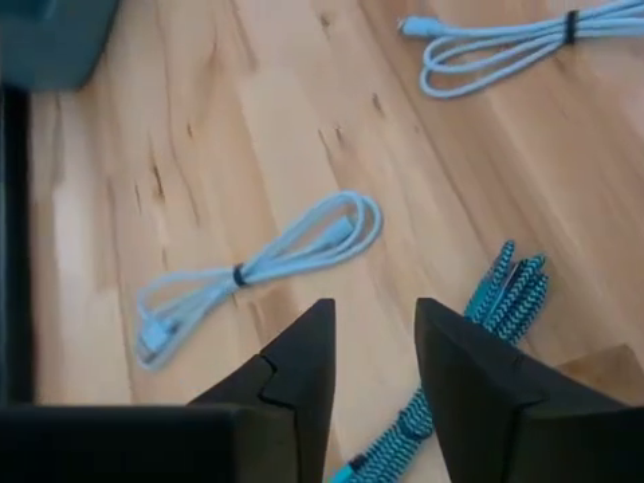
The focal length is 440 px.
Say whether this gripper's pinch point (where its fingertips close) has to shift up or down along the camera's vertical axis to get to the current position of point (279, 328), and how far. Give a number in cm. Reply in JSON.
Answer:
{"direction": "down", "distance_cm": 2.7}

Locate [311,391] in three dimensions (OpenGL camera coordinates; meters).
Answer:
(-0.002, -0.024, -0.069)

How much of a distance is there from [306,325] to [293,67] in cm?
23.2

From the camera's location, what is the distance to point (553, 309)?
177mm

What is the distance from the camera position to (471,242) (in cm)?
20.0

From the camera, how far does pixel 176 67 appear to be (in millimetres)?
338

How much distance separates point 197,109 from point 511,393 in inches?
11.90

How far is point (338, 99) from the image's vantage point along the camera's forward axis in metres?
0.256

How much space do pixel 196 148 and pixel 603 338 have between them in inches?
10.36

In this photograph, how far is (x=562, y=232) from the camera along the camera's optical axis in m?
0.182

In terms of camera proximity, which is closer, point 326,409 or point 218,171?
point 326,409

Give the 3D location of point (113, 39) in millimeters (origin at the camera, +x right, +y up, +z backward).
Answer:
(-185, 179, -392)

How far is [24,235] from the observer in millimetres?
375

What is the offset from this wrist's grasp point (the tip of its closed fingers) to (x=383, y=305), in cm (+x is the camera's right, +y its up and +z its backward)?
(1.6, -1.1, -10.4)

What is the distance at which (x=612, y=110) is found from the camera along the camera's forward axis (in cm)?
18.4

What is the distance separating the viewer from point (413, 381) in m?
0.197

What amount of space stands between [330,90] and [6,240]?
300 mm

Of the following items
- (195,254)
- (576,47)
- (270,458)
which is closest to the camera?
(270,458)

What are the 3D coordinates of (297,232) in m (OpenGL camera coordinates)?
(-0.014, 0.005, -0.248)

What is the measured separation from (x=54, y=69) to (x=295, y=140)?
250 mm

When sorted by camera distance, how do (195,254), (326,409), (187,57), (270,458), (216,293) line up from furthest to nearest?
1. (187,57)
2. (195,254)
3. (216,293)
4. (326,409)
5. (270,458)

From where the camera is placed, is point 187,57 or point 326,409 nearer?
point 326,409

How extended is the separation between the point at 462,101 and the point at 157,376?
9.39 inches

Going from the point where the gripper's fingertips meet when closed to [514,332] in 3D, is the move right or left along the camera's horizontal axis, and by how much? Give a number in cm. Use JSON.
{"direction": "right", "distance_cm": 6.4}

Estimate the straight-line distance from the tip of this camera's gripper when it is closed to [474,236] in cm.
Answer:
10.9

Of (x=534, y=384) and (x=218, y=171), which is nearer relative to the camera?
(x=534, y=384)

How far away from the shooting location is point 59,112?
0.405 meters
